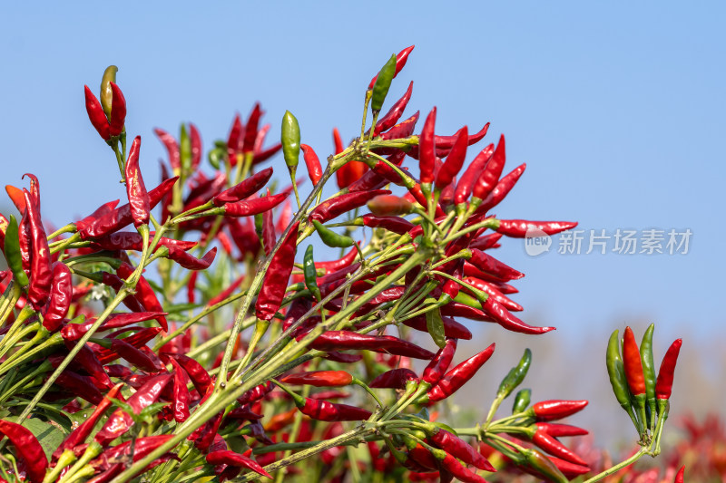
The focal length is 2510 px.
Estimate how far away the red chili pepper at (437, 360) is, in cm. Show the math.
Endpoints: (456, 340), (425, 382)
Physical span ≈ 3.5 cm
Span in the image = √((456 − 425)² + (382 − 340)²) = 52 px
Depth = focal length × physical span / span in the image = 2510 × 3.5 / 52 = 168.9 cm
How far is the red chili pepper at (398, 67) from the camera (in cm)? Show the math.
Endpoints: (369, 89), (414, 45)
Physical span ≈ 4.2 cm
Span in the image = √((414 − 369)² + (89 − 45)²) = 63 px
Depth = focal length × physical span / span in the image = 2510 × 4.2 / 63 = 167.3 cm
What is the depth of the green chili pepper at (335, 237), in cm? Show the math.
Endpoints: (312, 222), (354, 243)
Physical span ≈ 3.0 cm
Span in the image = √((354 − 312)² + (243 − 222)²) = 47 px
Depth = focal length × physical span / span in the image = 2510 × 3.0 / 47 = 160.2 cm
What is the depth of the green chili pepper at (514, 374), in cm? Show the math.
Endpoints: (531, 352), (498, 397)
Physical span ≈ 4.1 cm
Span in the image = √((531 − 498)² + (397 − 352)²) = 56 px
Depth = focal length × physical span / span in the image = 2510 × 4.1 / 56 = 183.8 cm
